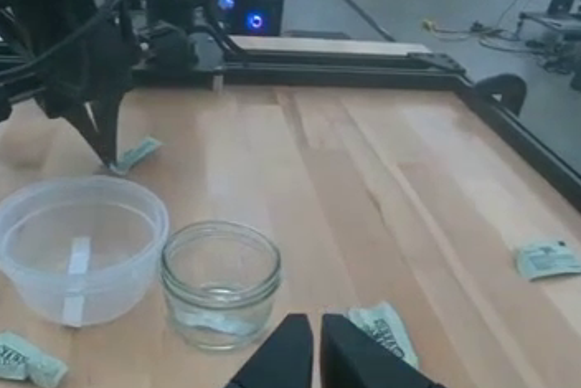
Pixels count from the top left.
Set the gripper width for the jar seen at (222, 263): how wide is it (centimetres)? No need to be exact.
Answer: 6 centimetres
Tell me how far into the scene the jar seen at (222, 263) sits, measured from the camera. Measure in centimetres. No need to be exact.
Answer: 34 centimetres
